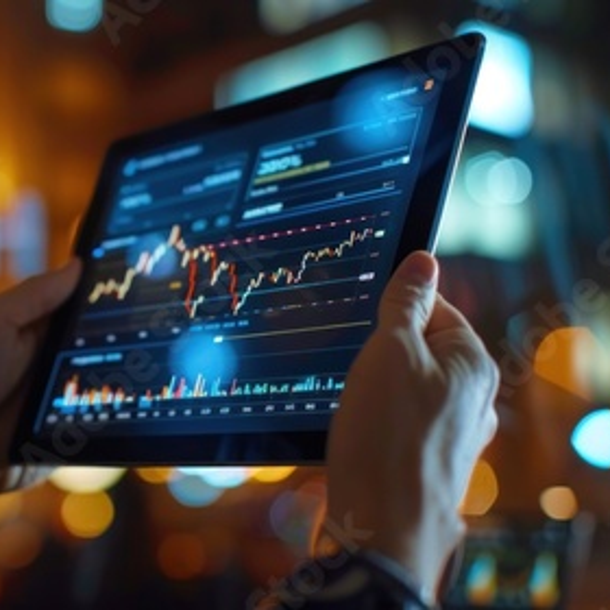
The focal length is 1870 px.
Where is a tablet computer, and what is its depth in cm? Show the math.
Location: (247, 266)
Endpoints: (55, 462), (473, 35)
Apparent size = √((473 − 55)² + (462 − 35)²) = 598 px
Physical size ≈ 27.0 cm
Depth = focal length × physical size ÷ apparent size = 1870 × 27.0 ÷ 598 = 84.4 cm
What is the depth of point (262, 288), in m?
0.83
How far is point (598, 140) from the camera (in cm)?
114.4
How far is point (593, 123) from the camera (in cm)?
114.7
